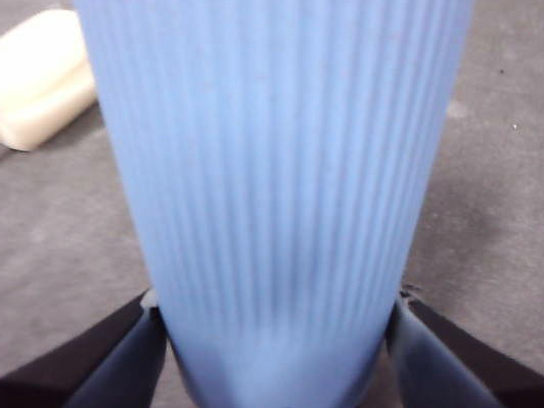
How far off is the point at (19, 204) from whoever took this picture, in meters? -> 0.224 meters, roughly.
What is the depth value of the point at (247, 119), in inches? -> It's about 2.5 inches away.
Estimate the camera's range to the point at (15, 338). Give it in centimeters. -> 16.9 centimeters or so.
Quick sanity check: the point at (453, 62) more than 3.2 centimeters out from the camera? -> Yes.
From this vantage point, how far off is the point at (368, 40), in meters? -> 0.060 meters.
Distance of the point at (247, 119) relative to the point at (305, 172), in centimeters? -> Around 1.2 centimeters.
